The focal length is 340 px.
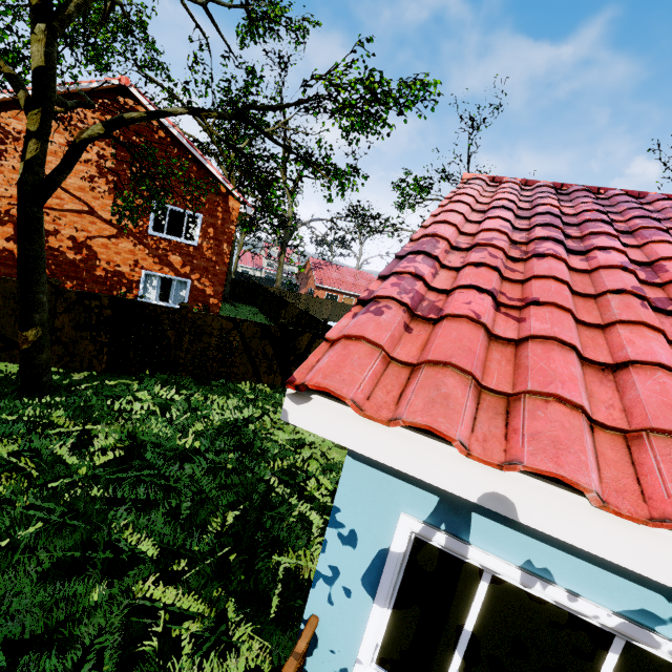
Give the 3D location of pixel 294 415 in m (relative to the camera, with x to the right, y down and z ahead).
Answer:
(-0.25, 0.47, 1.99)

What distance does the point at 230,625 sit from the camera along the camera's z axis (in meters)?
4.06

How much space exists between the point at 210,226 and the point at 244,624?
14872 mm

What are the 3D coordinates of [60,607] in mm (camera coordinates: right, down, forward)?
(-3089, 3042, 3766)

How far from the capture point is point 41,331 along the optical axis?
25.8ft

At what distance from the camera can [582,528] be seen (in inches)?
58.0

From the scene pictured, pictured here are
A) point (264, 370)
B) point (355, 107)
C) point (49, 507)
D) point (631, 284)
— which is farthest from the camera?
point (264, 370)

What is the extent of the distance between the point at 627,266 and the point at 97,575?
6.79 m

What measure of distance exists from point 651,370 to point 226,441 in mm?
7747

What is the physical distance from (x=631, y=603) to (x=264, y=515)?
18.9 ft

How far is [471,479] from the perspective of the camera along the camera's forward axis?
1635 millimetres

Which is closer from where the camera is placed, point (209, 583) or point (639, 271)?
point (639, 271)

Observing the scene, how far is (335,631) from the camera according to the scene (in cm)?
267

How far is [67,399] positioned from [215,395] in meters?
3.62

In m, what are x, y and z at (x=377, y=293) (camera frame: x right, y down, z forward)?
(0.32, -0.33, 2.62)

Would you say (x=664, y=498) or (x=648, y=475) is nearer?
(x=664, y=498)

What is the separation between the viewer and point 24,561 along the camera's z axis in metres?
4.14

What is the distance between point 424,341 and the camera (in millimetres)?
2283

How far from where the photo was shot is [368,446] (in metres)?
1.83

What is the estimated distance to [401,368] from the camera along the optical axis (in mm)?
2109

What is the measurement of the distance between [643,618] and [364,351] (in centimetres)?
220

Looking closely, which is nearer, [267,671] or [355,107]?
[267,671]

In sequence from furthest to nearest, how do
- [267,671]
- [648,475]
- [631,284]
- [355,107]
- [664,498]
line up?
[355,107] → [267,671] → [631,284] → [648,475] → [664,498]
